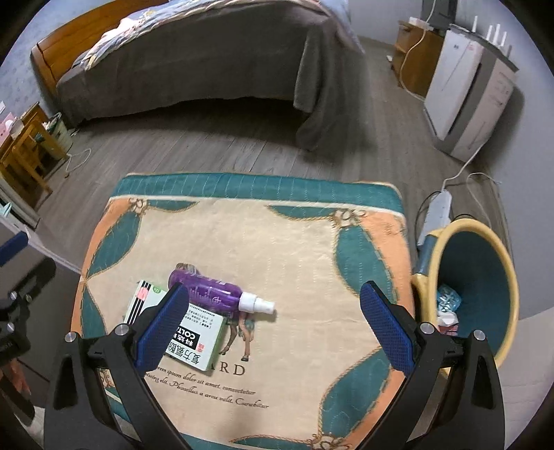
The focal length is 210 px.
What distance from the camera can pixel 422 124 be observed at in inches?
30.99

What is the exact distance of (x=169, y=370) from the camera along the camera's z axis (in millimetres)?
194

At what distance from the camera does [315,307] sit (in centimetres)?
22.9

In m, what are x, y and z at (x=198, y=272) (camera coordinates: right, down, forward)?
(-0.097, 0.058, 0.258)

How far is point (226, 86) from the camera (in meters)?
0.595

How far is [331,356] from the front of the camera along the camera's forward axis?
19.8cm

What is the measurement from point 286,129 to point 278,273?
63.6cm

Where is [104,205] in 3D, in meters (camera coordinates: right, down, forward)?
(-0.638, -0.081, 0.613)

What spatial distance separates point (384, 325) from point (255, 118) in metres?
0.852

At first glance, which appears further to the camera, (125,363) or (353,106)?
(353,106)

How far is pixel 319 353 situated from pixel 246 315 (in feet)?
0.312

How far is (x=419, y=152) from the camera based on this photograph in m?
0.680

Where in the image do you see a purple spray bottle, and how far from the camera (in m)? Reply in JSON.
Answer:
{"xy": [211, 293], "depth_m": 0.217}

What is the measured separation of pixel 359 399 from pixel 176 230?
324 millimetres

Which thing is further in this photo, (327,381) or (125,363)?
(327,381)

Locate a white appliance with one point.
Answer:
(461, 87)

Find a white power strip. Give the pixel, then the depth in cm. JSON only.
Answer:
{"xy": [439, 207], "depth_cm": 49.5}

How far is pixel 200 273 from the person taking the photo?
25.7 centimetres

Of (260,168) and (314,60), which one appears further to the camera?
(260,168)

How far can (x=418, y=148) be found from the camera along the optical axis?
693 millimetres
